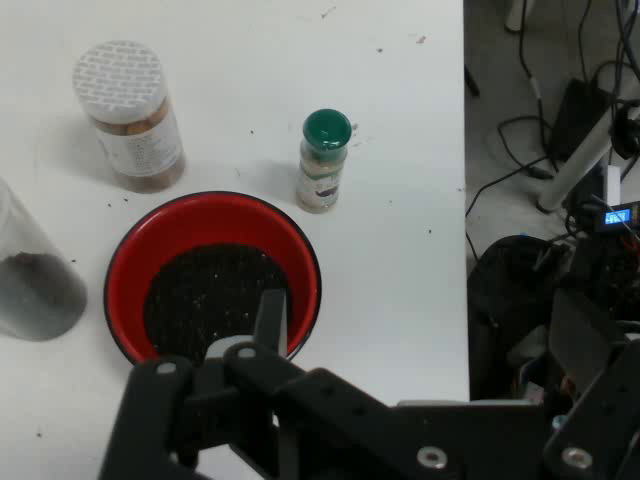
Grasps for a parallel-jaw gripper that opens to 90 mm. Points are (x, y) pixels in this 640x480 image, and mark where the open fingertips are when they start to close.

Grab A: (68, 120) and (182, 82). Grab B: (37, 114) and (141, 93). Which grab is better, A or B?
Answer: A

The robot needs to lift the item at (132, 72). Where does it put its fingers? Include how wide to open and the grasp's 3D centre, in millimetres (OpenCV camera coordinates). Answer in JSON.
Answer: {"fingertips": [[70, 117], [182, 87]], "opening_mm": 85, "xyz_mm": [-147, -104, 462]}

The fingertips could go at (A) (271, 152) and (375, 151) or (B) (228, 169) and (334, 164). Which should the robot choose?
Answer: A

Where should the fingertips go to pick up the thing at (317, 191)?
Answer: [[287, 146], [360, 156]]

